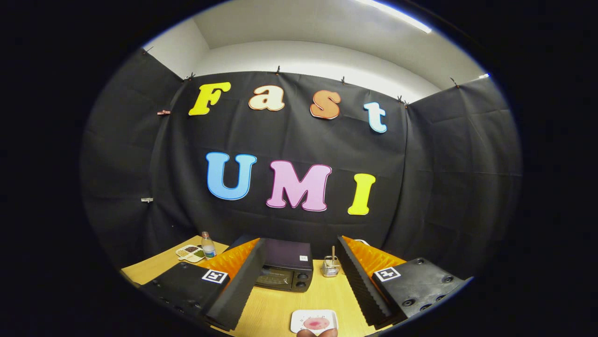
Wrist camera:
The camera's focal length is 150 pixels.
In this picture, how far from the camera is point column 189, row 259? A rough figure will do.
Somewhere near 19 in.

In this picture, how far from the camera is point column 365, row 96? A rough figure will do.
Somewhere near 38 in.

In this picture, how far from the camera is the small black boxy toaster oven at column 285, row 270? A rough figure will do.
Somewhere near 16 in.

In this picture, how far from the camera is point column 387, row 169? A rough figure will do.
Somewhere near 37 in.

